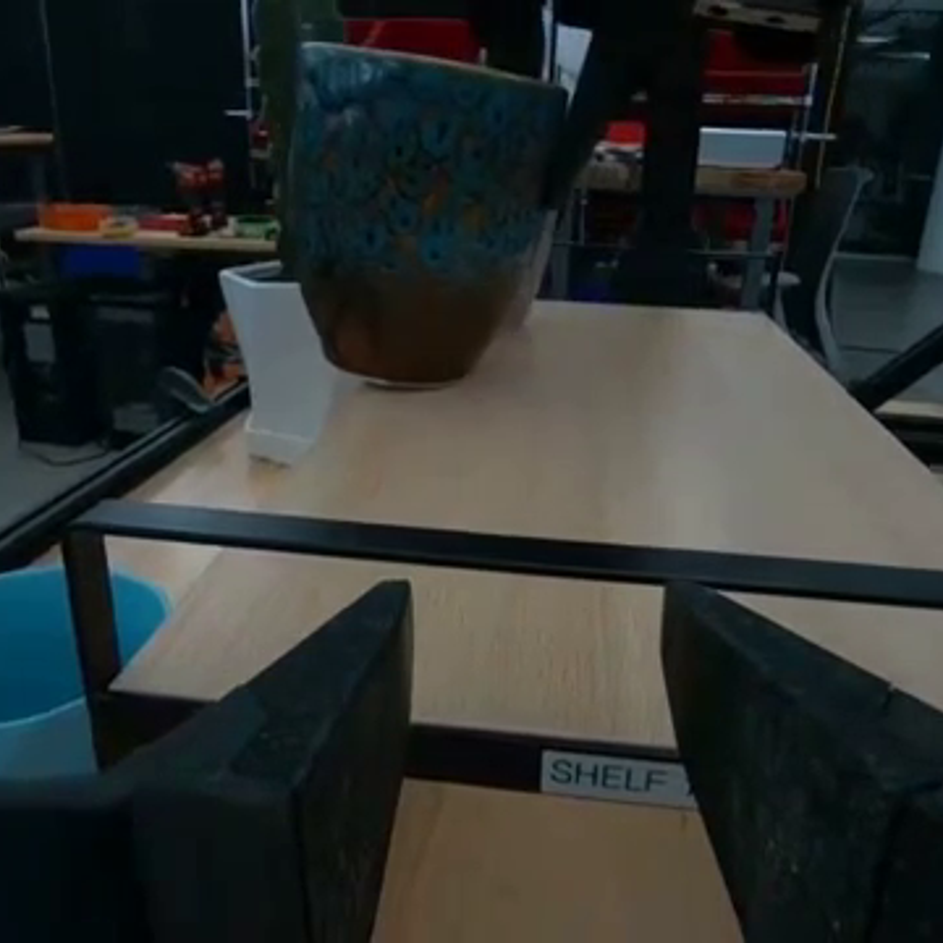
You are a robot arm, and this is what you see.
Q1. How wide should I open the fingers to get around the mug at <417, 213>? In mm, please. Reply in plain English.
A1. The mug at <417, 213> is approximately 98 mm in width.

